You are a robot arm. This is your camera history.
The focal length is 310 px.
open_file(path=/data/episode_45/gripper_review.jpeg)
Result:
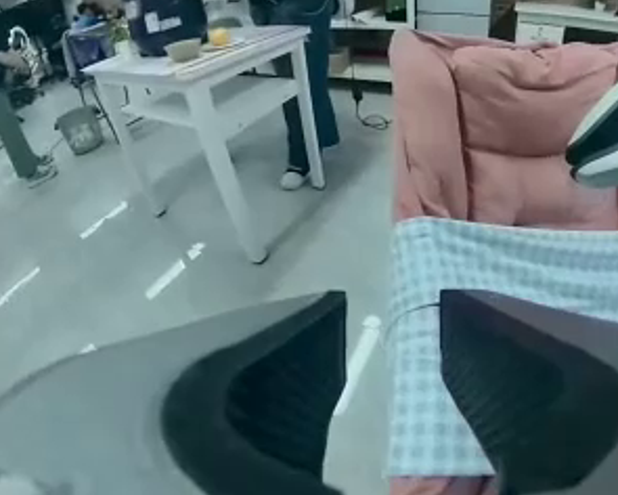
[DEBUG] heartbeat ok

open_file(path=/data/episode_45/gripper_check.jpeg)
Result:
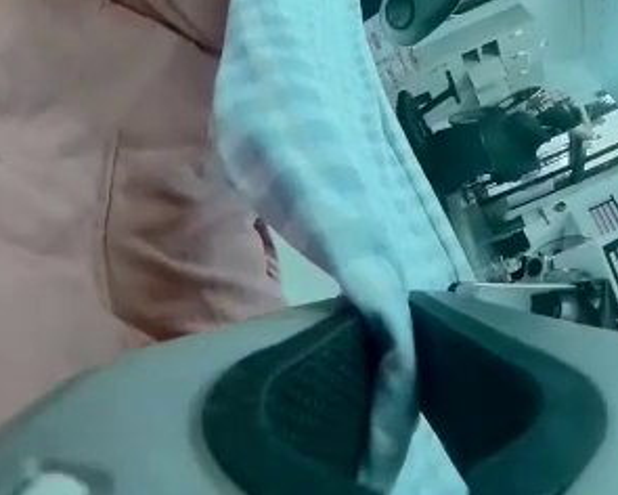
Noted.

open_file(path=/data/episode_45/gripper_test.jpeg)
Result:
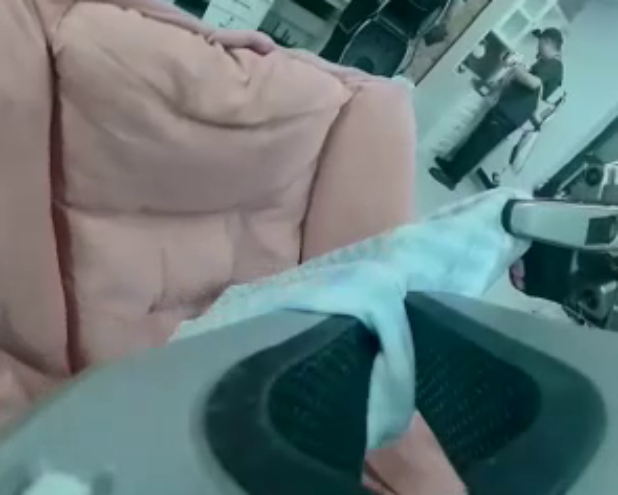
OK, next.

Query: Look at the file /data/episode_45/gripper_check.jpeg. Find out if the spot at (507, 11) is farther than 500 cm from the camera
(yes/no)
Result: No.
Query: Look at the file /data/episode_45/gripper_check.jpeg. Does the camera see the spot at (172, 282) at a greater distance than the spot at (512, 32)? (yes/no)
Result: No.
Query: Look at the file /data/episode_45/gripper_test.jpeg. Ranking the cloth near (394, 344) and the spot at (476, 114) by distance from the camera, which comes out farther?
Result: Of the cloth near (394, 344) and the spot at (476, 114), the one with the larger depth is the spot at (476, 114).
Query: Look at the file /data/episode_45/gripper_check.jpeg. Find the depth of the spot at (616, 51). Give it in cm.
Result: The estimated depth of the spot at (616, 51) from the camera is 210.1 cm.
